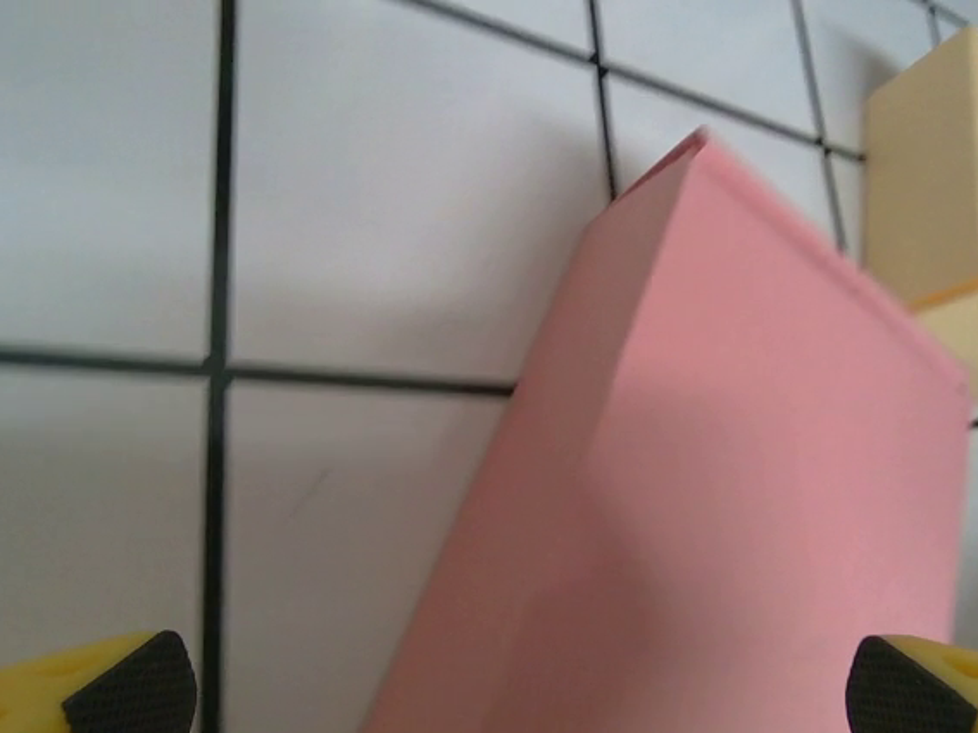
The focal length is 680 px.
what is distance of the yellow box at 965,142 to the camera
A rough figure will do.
Close to 22 cm.
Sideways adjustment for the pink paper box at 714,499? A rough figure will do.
Roughly 4 cm to the right for the pink paper box at 714,499.
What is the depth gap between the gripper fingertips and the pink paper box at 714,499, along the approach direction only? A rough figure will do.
Something like 4 cm.
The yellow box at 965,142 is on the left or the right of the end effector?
Confirmed: right.
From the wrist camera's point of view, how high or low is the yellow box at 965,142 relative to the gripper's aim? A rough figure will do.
Roughly 6 cm up.
